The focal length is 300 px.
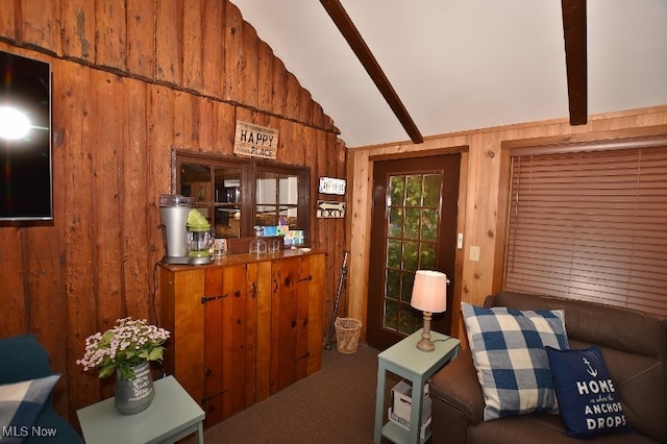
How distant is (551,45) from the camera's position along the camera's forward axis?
1.73 metres

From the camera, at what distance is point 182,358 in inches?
74.1

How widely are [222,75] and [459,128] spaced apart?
1964 mm

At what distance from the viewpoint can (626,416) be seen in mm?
1494

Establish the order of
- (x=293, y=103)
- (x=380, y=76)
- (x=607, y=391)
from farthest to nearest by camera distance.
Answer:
(x=293, y=103), (x=380, y=76), (x=607, y=391)

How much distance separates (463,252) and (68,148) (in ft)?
9.37

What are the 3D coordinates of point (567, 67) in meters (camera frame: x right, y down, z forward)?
(1.35, -0.89, 1.73)

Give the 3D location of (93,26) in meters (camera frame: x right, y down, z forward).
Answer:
(-1.40, -1.14, 1.76)

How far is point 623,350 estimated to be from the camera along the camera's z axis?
5.37 feet

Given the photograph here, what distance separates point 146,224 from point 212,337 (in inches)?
34.3

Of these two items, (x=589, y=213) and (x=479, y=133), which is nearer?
(x=589, y=213)

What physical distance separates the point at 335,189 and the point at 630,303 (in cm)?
245

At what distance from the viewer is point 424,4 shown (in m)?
1.79

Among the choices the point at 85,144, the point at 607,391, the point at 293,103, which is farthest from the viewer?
the point at 293,103

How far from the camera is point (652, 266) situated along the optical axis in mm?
1856

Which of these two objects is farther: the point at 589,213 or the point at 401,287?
the point at 401,287

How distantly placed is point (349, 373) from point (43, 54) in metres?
3.06

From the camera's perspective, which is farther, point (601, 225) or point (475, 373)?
point (601, 225)

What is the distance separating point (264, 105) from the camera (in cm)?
259

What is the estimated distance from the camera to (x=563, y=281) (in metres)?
2.16

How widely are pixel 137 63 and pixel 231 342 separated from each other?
6.36 ft

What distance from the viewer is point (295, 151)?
9.44ft

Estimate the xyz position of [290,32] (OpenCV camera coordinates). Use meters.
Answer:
(-0.34, -1.49, 2.38)
